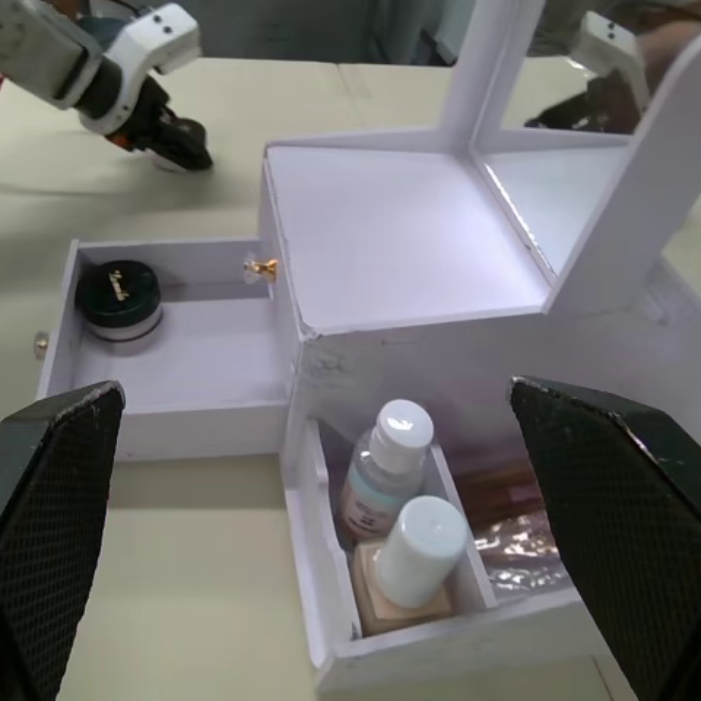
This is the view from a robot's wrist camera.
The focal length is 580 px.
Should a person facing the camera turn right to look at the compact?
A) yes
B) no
A)
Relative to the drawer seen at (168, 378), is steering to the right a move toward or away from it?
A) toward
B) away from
B)
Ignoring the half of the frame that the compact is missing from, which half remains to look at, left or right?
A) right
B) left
B)
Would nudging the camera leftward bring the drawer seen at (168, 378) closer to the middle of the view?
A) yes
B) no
A)
